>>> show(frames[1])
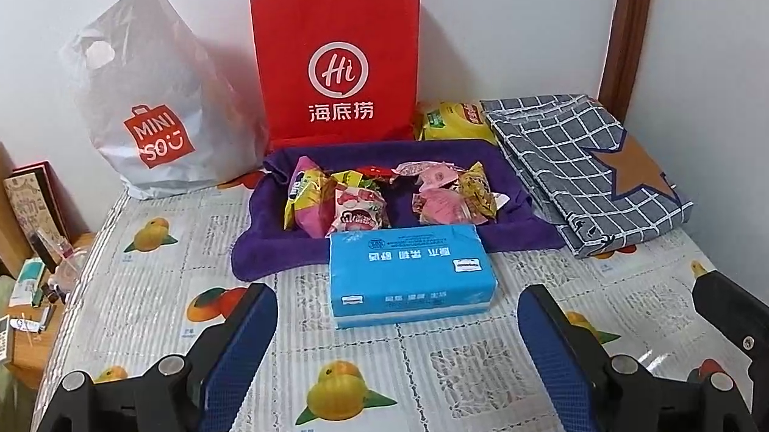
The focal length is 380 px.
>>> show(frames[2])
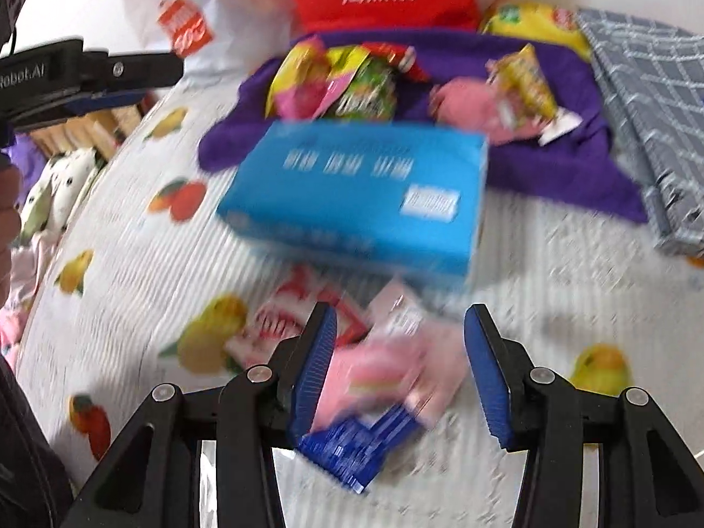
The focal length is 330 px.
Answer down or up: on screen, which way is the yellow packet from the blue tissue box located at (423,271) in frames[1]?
up
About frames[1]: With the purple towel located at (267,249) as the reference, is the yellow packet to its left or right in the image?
right
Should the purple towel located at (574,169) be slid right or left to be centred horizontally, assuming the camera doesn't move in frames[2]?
left
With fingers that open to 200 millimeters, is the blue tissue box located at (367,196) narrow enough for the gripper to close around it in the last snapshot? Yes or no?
yes
